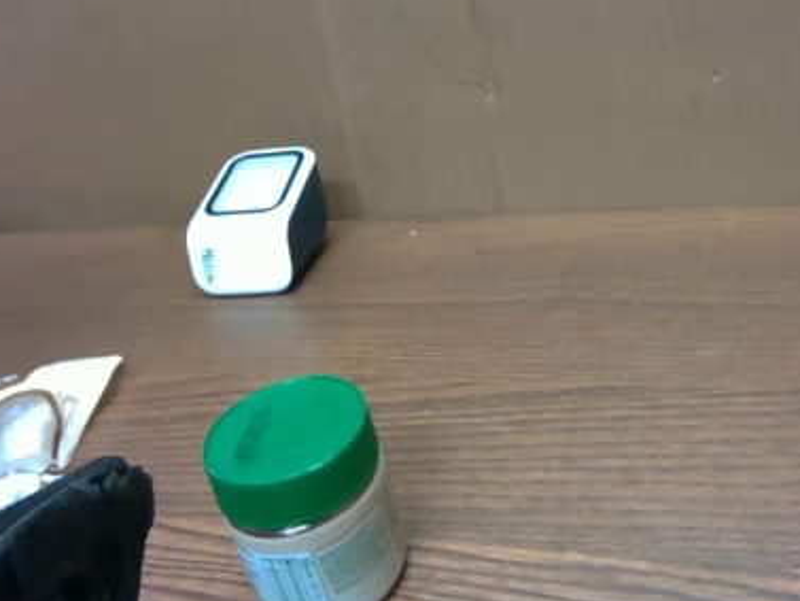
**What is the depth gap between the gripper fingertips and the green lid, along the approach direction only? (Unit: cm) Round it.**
13

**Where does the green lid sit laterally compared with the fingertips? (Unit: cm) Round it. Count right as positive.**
-8

